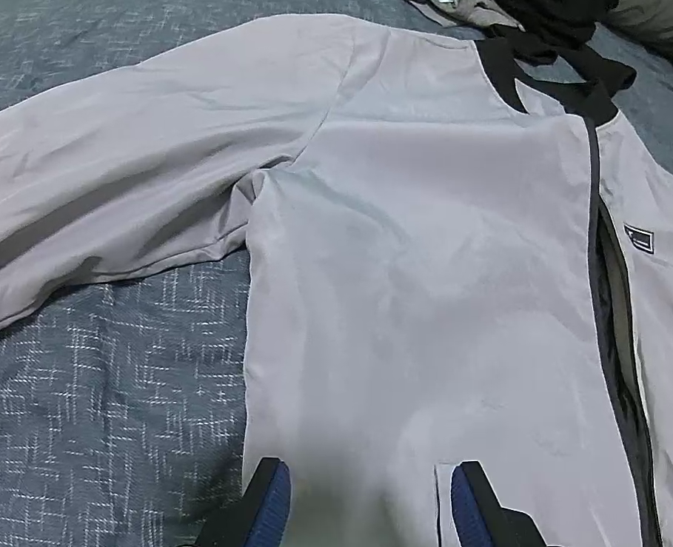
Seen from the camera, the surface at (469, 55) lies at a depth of 0.371m.
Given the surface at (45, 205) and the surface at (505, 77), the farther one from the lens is the surface at (505, 77).
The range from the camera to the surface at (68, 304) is 0.178m.
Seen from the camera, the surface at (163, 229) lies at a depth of 0.193m.
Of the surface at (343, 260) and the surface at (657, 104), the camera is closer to the surface at (343, 260).
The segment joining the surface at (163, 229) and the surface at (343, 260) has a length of 0.082m.
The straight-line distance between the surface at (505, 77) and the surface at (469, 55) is 0.038m.
